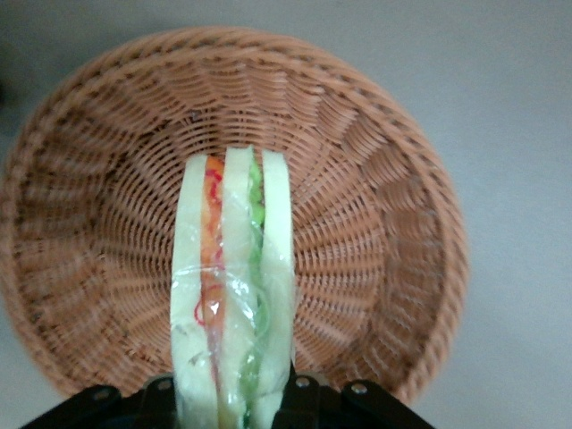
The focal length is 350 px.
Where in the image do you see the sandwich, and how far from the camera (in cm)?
(234, 295), 12.7 cm

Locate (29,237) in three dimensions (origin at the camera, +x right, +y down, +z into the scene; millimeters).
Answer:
(-160, 11, 212)

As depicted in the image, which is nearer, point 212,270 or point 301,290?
point 212,270

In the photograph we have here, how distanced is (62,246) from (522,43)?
32.9cm

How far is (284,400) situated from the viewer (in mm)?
103

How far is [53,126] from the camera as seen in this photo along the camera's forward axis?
0.192 m

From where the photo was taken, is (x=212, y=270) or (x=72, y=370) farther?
(x=72, y=370)

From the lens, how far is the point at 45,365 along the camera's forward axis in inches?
8.74

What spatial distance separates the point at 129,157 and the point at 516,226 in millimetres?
277

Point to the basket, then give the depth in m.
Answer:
(374, 180), 0.227 m

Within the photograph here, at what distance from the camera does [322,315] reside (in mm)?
258

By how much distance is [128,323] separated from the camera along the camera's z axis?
256 millimetres

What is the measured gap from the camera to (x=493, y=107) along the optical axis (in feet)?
0.764

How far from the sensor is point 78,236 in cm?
23.4

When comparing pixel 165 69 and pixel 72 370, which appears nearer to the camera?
pixel 165 69

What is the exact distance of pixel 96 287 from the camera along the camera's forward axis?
0.805ft

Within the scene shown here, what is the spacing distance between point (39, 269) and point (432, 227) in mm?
251

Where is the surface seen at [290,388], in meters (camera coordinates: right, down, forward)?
(0.001, 0.055, 0.111)

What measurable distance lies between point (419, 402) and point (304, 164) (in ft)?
0.733
